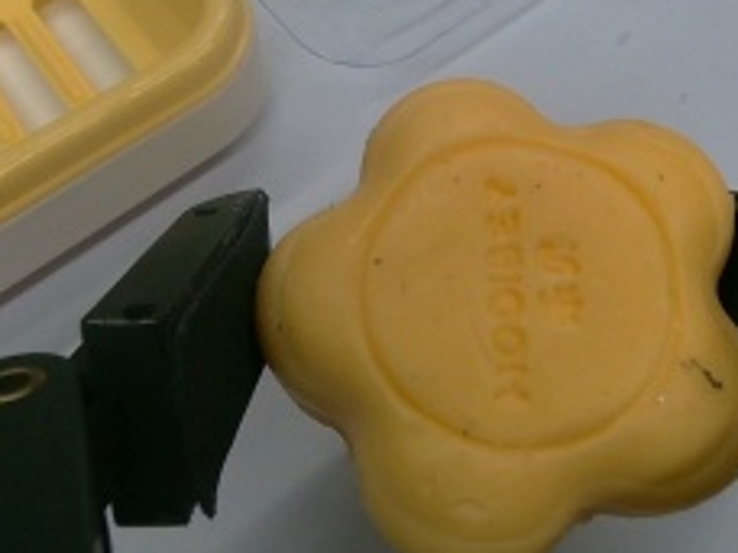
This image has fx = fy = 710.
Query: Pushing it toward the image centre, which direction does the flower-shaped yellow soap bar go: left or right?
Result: left
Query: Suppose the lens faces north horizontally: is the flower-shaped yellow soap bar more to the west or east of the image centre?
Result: east
